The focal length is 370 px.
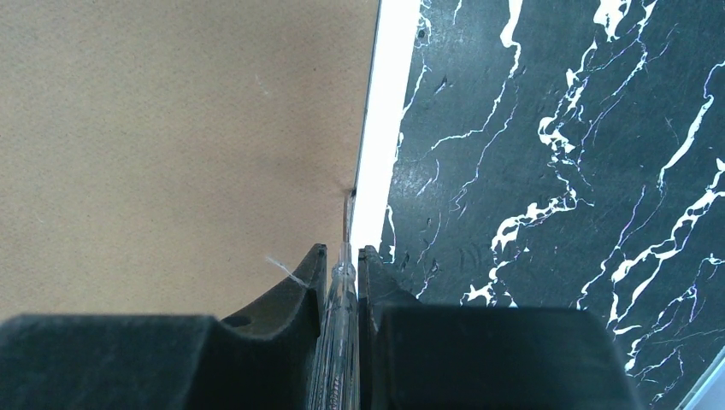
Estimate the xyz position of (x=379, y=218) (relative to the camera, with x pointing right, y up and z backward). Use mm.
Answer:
(10, -6, -237)

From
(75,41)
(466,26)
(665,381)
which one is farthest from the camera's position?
(665,381)

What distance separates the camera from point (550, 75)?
0.211 m

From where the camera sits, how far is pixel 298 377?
6.9cm

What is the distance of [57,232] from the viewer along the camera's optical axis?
0.653 ft

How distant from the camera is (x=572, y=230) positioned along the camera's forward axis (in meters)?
0.259

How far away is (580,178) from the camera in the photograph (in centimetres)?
24.2

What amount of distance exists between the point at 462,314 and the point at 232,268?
0.678 feet

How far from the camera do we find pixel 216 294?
22.6cm

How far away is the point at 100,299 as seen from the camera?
219 millimetres

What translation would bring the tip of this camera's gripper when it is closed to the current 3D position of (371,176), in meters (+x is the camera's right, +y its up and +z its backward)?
(0.013, 0.037, -0.074)

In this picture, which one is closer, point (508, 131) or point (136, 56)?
point (136, 56)

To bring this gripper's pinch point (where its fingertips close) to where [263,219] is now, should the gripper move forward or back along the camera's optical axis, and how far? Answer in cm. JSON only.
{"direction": "forward", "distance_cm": 6.0}

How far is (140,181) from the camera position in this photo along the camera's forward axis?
0.632 ft

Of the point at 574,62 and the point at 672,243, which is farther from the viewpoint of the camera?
the point at 672,243

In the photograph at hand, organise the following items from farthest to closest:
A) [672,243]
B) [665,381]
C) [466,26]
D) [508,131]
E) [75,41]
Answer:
[665,381], [672,243], [508,131], [466,26], [75,41]

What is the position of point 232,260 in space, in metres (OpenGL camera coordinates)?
(-0.077, -0.031, -0.217)

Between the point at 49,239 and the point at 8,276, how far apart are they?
0.035 metres

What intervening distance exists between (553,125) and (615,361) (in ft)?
0.736

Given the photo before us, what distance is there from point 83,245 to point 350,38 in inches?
7.20

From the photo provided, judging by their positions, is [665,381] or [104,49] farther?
[665,381]

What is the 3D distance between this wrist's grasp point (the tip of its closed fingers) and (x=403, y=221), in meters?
0.099

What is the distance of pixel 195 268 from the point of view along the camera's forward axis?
0.711 ft

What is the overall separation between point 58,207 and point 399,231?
0.192 metres

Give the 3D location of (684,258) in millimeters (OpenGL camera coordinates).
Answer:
(246, -38, -281)

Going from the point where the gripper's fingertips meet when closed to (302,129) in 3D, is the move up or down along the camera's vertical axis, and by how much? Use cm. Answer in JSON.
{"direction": "up", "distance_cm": 5.9}

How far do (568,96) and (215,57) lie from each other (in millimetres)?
196
